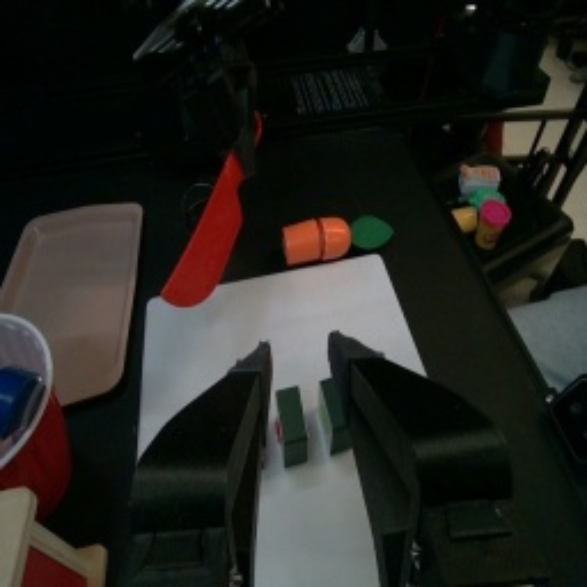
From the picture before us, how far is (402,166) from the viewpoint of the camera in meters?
0.471

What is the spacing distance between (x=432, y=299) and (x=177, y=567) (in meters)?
0.330

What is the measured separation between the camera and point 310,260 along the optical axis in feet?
1.228

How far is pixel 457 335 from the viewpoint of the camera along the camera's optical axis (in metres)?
0.329

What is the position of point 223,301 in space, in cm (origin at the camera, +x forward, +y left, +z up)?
(35.6, 7.2, -0.5)

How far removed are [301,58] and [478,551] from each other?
641 mm

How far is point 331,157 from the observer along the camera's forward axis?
48.6cm

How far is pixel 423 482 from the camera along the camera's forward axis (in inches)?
2.76

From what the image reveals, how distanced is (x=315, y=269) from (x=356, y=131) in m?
0.226

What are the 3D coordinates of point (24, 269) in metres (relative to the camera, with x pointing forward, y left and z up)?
(0.380, 0.295, 0.021)

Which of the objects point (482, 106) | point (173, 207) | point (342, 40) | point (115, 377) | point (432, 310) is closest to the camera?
point (115, 377)

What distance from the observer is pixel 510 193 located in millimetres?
660

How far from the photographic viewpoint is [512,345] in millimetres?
323

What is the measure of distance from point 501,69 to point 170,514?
625 millimetres

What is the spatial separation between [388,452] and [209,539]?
0.044 meters

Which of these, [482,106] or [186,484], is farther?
[482,106]

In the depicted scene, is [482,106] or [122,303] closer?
[122,303]

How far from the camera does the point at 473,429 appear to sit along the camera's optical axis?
0.074 m

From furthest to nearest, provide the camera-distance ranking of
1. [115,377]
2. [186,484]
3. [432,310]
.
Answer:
[432,310], [115,377], [186,484]

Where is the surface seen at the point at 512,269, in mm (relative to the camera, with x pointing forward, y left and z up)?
(594, -368, 32)

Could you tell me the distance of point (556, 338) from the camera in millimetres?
534

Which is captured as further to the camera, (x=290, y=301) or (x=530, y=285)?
(x=530, y=285)

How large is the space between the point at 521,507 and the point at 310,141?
40.4cm
